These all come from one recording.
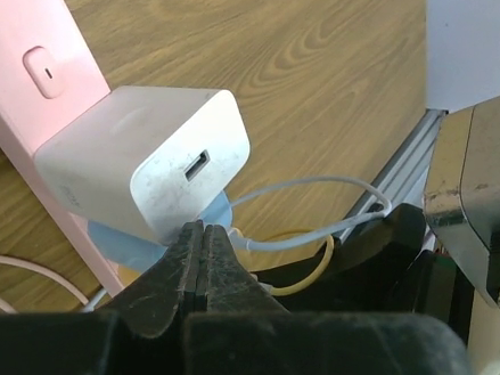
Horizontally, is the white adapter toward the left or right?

Left.

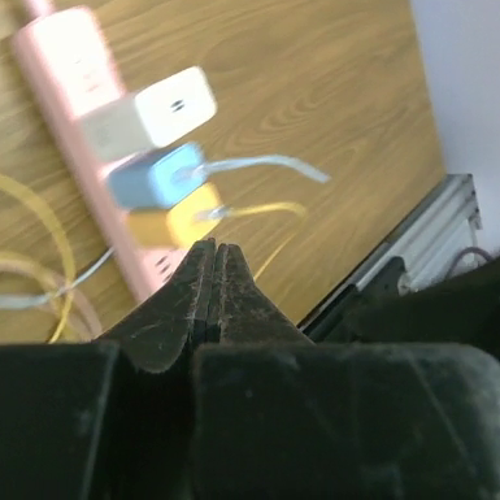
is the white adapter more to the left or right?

Left.

